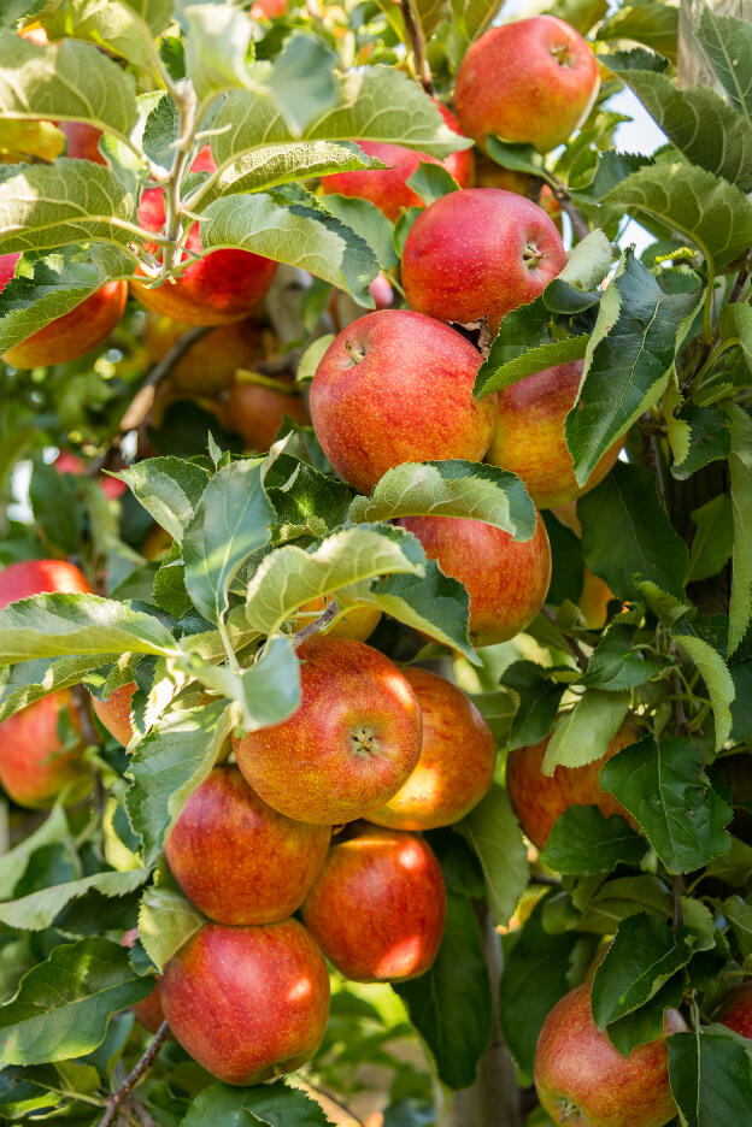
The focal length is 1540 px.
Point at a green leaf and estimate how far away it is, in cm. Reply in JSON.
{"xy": [454, 997], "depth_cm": 74.6}
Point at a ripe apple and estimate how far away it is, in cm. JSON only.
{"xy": [336, 737], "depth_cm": 56.6}
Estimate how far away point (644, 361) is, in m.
0.59
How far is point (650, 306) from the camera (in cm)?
60.9
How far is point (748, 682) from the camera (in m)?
0.63
